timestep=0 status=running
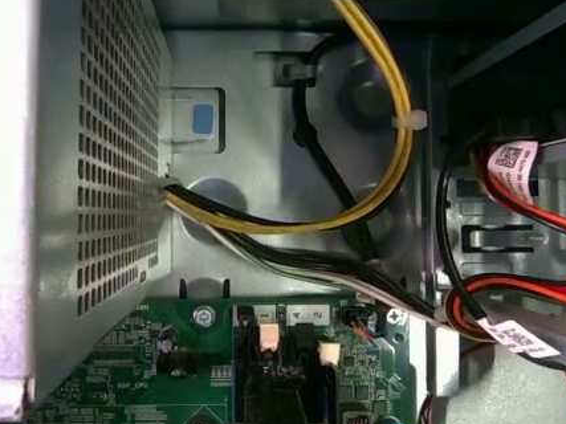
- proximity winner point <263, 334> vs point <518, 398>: point <263, 334>
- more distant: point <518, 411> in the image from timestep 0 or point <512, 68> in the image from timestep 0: point <518, 411> in the image from timestep 0
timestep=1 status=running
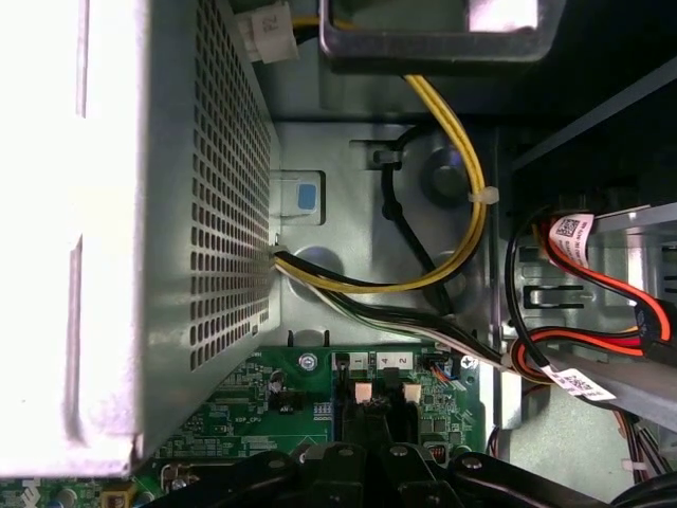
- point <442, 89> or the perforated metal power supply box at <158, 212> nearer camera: the perforated metal power supply box at <158, 212>
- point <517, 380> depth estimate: 19.8 centimeters
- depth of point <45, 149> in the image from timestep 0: 6.2 centimeters
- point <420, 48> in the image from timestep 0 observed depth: 21.6 centimeters
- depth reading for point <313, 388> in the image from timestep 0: 19.0 centimeters
